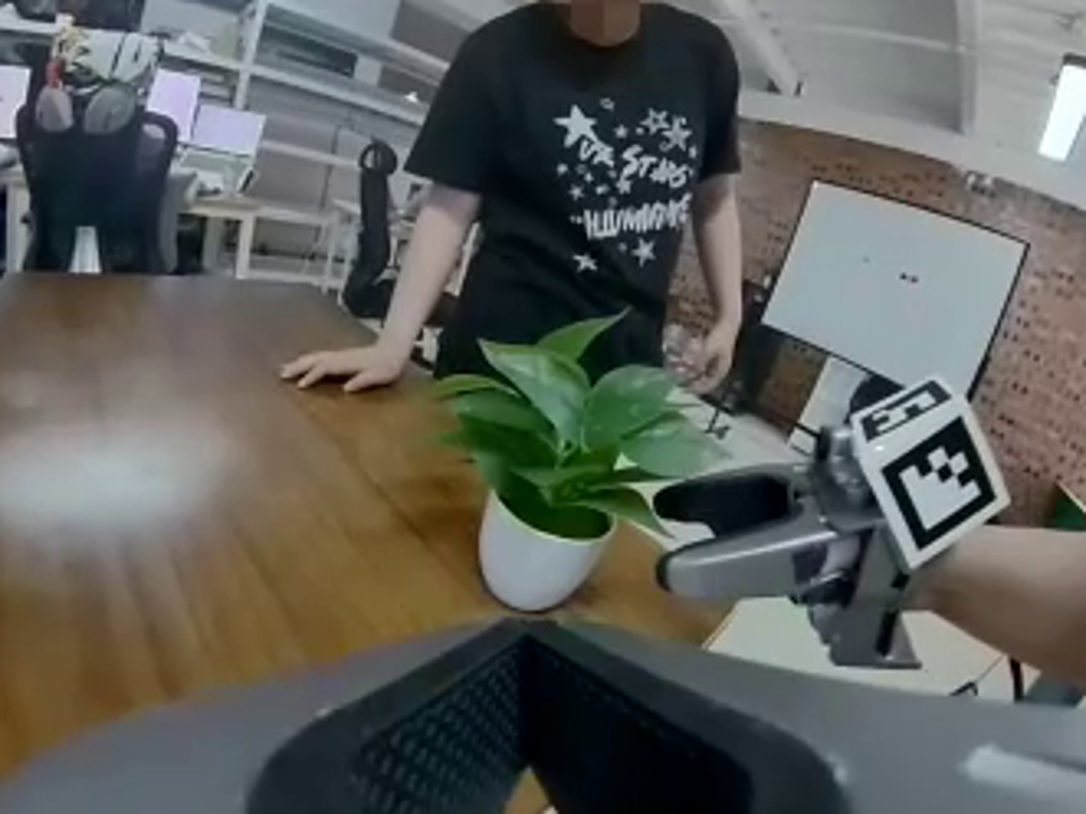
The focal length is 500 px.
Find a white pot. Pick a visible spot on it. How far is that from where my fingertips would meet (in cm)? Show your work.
Where the fingertips would meet: at (549, 606), depth ≈ 11.0 cm
White pot: at (529, 569), depth ≈ 33.8 cm
Ahead = object depth - fingertip depth = 33.8 - 11.0 = 22.8 cm
Right of the fingertips ≈ 0.3 cm
Down from the fingertips ≈ 8.3 cm
Distance = √(ahead² + right² + down²) = √(22.8² + 0.3² + 8.3²) = 24.3 cm
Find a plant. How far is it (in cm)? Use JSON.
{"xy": [588, 441], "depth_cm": 32.6}
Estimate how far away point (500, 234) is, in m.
0.713
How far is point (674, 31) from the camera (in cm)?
62.7
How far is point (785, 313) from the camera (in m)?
2.530
